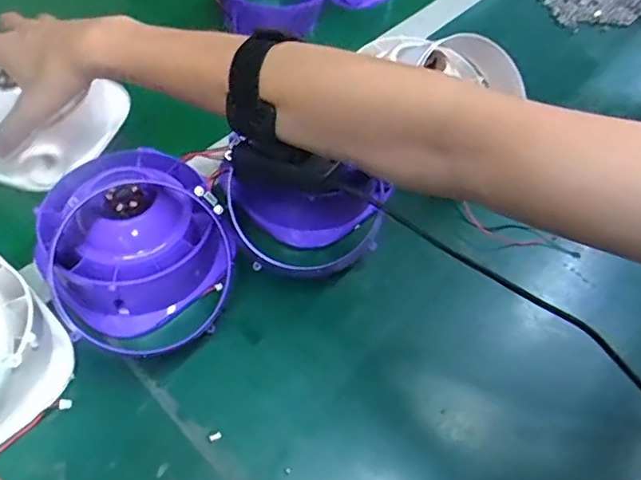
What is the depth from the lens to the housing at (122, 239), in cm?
43.1
